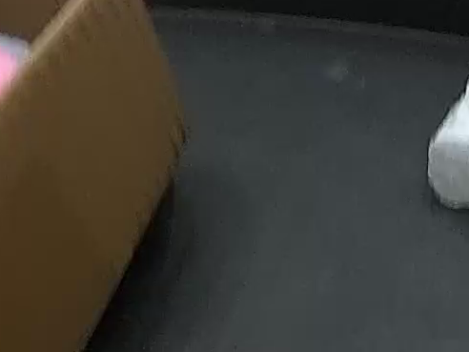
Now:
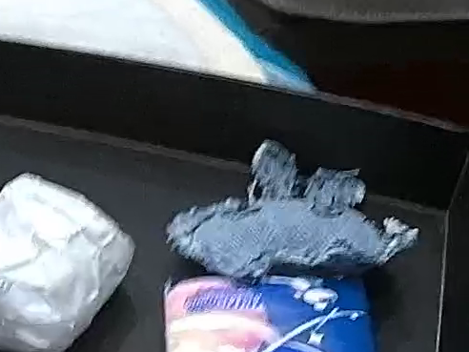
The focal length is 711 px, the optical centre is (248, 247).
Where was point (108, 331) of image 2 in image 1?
out of view
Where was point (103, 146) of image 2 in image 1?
out of view
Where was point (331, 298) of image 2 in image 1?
out of view
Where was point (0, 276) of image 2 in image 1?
out of view
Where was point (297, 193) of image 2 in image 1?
out of view
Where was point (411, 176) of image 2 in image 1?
out of view
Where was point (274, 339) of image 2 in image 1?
out of view
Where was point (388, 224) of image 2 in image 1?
out of view
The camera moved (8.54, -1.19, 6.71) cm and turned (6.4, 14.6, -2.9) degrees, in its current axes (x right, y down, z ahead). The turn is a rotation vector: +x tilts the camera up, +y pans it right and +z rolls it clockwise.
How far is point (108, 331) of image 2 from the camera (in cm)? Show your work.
Same point in image 1: out of view, so can't triangulate
Depth by eye ≈ 19.2 cm
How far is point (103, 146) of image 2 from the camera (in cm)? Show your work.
Same point in image 1: out of view, so can't triangulate
Depth by eye ≈ 24.6 cm
